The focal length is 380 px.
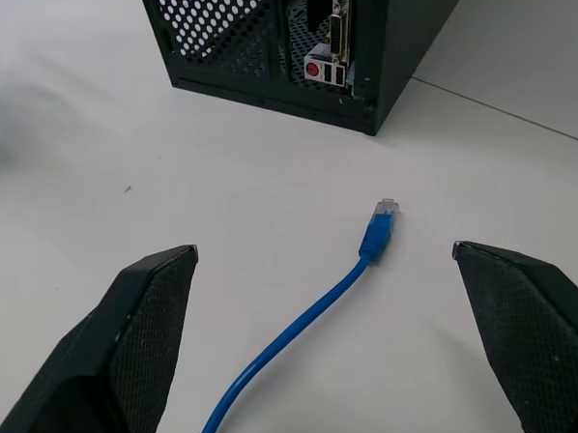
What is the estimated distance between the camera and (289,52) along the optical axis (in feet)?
0.827

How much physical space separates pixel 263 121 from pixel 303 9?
8.2cm

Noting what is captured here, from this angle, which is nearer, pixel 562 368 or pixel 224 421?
pixel 562 368

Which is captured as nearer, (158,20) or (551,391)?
(551,391)

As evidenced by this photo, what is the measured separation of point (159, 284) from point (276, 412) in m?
0.098

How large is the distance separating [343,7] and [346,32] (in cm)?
1.4

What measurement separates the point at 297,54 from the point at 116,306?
0.223m

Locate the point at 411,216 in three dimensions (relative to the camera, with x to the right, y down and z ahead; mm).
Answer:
(66, 0, 206)

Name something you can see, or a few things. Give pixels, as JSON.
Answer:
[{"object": "blue ethernet cable", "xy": [356, 268]}]

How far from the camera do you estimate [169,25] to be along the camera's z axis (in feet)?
0.929

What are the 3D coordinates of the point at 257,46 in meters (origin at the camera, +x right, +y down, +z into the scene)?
(-0.021, -0.116, 0.262)

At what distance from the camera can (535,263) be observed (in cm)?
7.7

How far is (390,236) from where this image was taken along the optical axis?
194 mm

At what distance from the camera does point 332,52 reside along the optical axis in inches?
9.26

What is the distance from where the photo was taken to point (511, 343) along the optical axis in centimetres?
7.6

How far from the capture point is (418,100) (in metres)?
0.275

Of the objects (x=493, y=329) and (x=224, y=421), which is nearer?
(x=493, y=329)

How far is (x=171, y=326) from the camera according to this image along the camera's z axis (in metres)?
0.082
